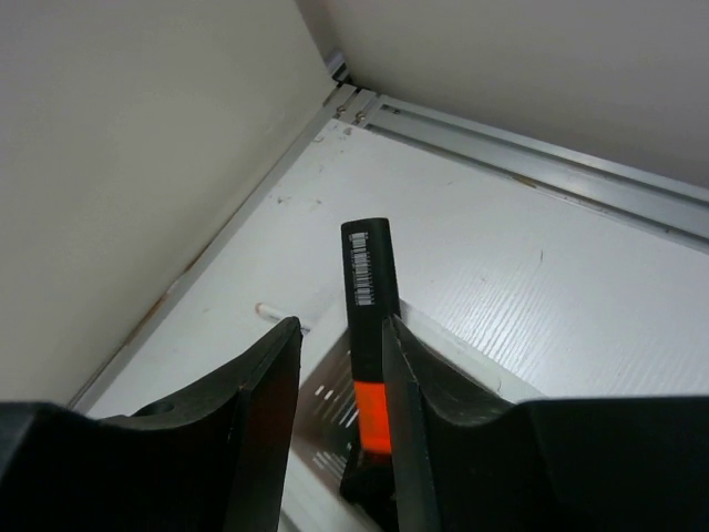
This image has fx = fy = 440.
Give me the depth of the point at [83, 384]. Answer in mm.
That's 435 millimeters.
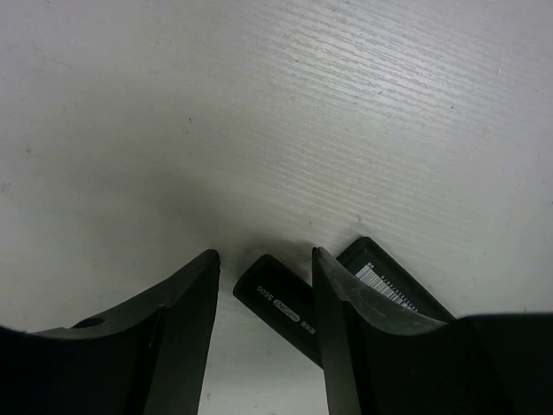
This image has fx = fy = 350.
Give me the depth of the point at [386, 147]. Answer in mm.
That's 143 millimeters.
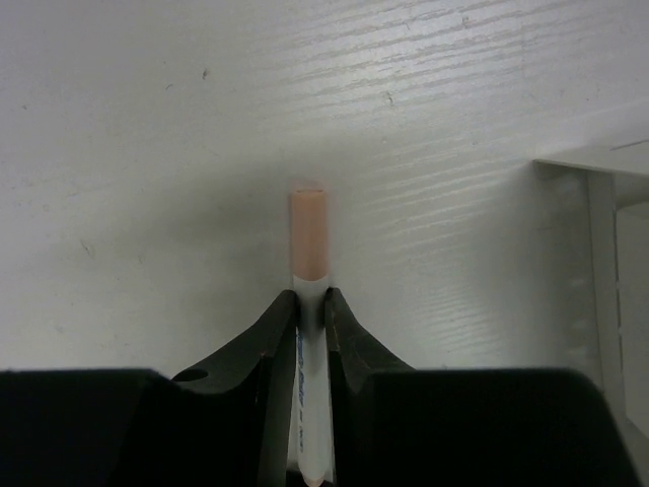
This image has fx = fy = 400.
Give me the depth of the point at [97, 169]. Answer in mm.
That's 141 millimeters.
